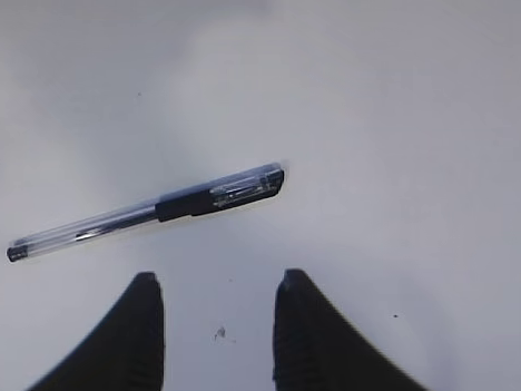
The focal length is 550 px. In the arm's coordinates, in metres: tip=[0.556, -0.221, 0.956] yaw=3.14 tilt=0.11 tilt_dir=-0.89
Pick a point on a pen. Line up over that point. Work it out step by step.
Pen: pixel (258, 183)
Where the gripper would land: (231, 115)
Gap right in the picture ≈ 0.014 m
Gap up in the picture ≈ -0.033 m
Picture right, in the arm's axes = (cos(yaw), sin(yaw)) = (cos(3.14), sin(3.14)) = (-1.000, 0.002)
Picture up, in the arm's axes = (-sin(yaw), cos(yaw)) = (-0.002, -1.000)
Move = gap right × picture right + gap up × picture up = 0.014 × (-1.000, 0.002) + (-0.033) × (-0.002, -1.000) = (-0.014, 0.033) m
Goal = tip + move = (0.556, -0.221) + (-0.014, 0.033) = (0.542, -0.188) m
Distance to move = √((-0.014)² + 0.033²) = 0.036 m
Lined up already (within 0.02 m)? 0.036 ≥ 0.02, so no
